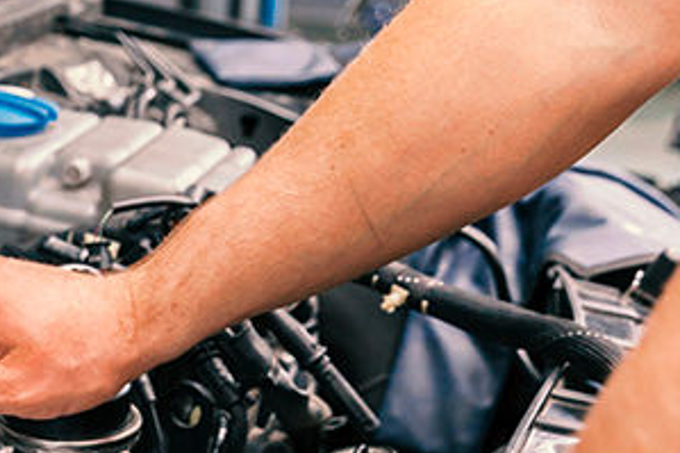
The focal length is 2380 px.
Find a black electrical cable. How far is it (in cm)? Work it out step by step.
Position in the image: (503, 322)
Edges: (374, 274), (617, 363)
Span in the image = sqrt((617 - 374)^2 + (363 - 274)^2) = 259 px
True span ≈ 14.8 cm
Distance = focal length * true span / span in the image = 2380 * 14.8 / 259 = 136.0 cm
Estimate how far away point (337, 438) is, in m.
1.530
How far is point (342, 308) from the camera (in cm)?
154.7
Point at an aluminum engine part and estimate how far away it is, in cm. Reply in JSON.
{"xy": [64, 174], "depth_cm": 150.5}
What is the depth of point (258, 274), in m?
1.257
